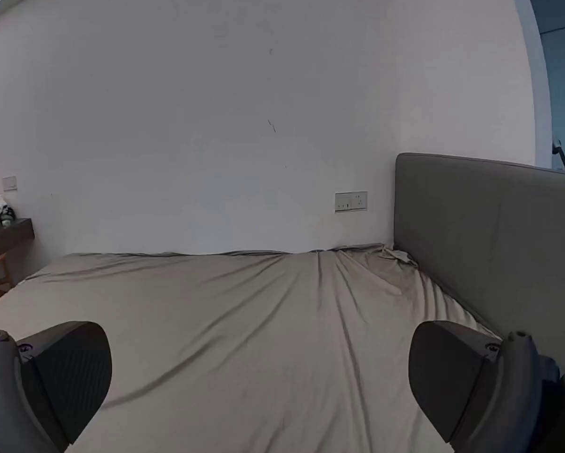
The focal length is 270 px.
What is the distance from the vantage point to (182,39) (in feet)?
3.455

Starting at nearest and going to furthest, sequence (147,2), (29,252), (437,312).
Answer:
1. (437,312)
2. (147,2)
3. (29,252)

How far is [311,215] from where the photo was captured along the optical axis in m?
1.374

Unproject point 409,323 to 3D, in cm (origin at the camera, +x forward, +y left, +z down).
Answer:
(78.3, -41.2, 32.0)

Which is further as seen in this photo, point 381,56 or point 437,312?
point 381,56

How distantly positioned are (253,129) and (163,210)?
24.42 inches

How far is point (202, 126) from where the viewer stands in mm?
1197

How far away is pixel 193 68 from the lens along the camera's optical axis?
110.6 cm

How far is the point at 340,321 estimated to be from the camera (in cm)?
83.2

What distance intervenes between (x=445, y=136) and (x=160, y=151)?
1.313 metres

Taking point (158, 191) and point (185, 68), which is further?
point (158, 191)

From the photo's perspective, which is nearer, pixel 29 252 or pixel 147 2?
pixel 147 2

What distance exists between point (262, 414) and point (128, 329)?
530mm

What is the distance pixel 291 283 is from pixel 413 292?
19.45 inches

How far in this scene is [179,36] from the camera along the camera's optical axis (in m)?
1.046

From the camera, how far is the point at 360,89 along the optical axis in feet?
3.954

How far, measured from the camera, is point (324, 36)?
1110mm

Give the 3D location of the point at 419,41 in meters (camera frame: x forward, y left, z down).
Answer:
(0.934, -0.653, -0.821)

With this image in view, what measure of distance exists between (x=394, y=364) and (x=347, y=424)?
227mm

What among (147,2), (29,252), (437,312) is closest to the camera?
(437,312)

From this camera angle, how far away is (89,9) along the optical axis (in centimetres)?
90.7

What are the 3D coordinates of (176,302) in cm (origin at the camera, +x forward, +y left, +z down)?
(94.0, 39.4, 29.5)

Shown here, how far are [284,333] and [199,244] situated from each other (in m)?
0.766
